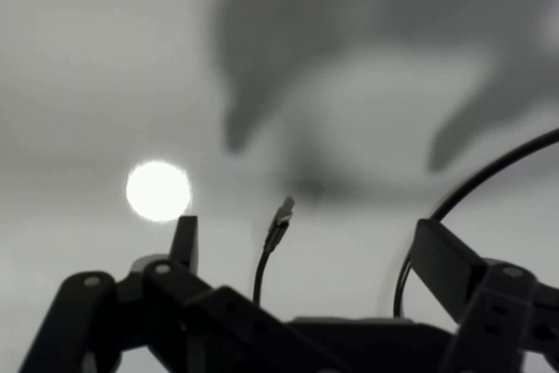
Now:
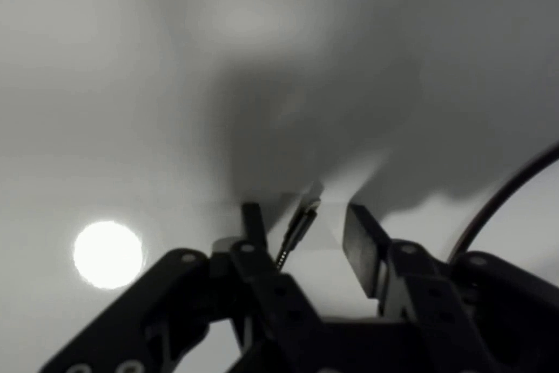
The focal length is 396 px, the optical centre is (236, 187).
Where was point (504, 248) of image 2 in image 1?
hidden
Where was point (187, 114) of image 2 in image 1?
[172, 149]
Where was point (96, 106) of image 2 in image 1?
[101, 148]
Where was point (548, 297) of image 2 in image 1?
on the gripper
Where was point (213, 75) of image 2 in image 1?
[189, 118]
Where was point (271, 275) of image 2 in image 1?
on the gripper
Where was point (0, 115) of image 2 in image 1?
[30, 159]
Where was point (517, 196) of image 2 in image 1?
[463, 196]
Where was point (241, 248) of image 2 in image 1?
on the gripper
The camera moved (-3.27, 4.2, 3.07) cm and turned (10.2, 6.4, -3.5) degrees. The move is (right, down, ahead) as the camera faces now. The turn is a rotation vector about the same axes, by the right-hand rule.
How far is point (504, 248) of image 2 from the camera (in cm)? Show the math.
Same point in image 1: hidden, so can't triangulate
Estimated depth ~ 17.7 cm
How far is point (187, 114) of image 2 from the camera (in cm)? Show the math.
Same point in image 1: (172, 149)
Lens distortion: small
Without the rotation = (172, 149) rotated by (-10.2, -6.4, 3.5) degrees = (126, 214)
Parallax in y = 214 - 114 = 100 px
Pixels from centre = 214 - 187 = 27 px
Depth = (focal length * move down - pixels from centre * move ahead) / parallax = (396 * 4.2 - 27 * 3.07) / 100 = (1663.2 - 82.89) / 100 = 1580.31 / 100 = 15.8 cm
